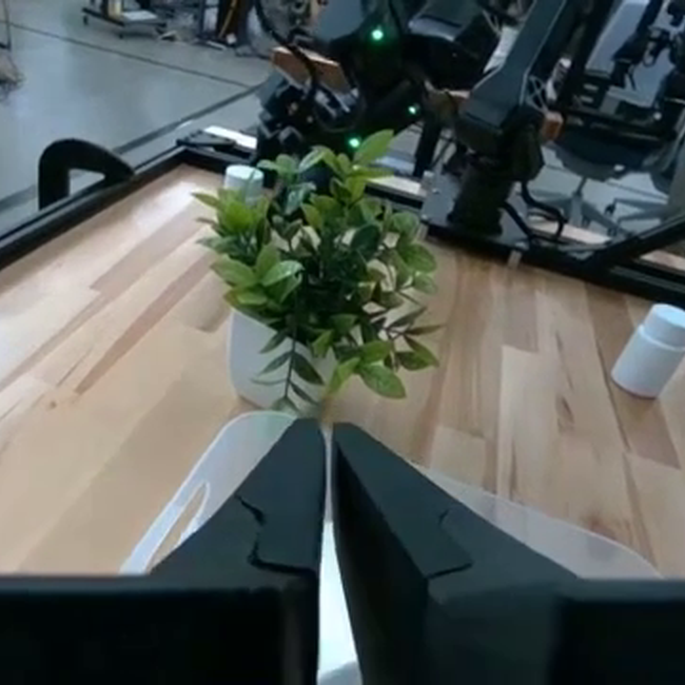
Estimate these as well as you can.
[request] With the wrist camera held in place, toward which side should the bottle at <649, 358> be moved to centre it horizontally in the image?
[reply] Left
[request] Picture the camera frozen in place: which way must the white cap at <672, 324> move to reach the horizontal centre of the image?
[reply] Left
